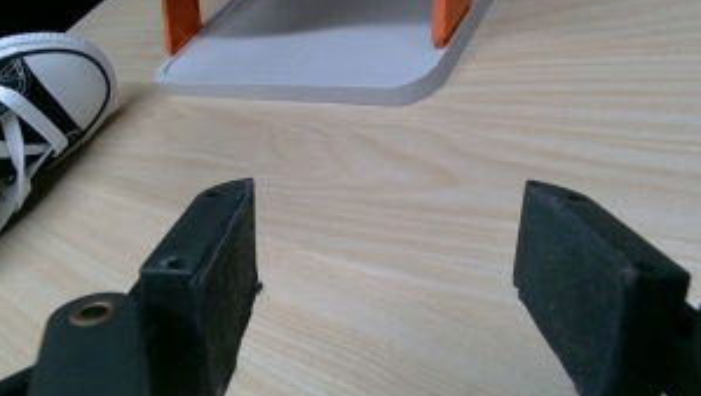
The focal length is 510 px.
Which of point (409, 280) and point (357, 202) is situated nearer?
point (409, 280)

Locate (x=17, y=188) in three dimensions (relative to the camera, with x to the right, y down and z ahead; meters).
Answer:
(-0.219, -0.006, 0.326)

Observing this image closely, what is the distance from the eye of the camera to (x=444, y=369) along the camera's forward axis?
16.2 centimetres

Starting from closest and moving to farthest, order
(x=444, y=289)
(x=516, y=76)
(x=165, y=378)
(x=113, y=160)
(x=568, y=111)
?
(x=165, y=378)
(x=444, y=289)
(x=568, y=111)
(x=516, y=76)
(x=113, y=160)

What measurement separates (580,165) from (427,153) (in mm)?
63

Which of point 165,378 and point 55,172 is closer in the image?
point 165,378

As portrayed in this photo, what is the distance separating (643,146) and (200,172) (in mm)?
220

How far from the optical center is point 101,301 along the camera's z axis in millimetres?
69

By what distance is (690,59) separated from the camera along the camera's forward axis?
8.01 inches

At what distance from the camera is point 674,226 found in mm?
163

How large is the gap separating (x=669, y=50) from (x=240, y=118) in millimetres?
226

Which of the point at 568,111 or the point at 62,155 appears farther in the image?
the point at 62,155

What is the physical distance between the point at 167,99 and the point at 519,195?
0.275 meters

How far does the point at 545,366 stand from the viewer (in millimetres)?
151

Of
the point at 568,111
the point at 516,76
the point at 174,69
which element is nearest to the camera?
the point at 568,111

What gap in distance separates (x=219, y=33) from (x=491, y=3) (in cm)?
20.6

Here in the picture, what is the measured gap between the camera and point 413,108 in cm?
25.2

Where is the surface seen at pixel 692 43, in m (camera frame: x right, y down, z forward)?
(0.140, -0.063, 0.209)

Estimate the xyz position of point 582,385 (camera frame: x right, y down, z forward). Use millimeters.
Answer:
(36, 29, 81)

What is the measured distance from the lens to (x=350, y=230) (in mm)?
216

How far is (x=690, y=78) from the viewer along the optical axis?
198 millimetres

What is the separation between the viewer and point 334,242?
21.5cm

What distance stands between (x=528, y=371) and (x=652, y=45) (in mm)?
153
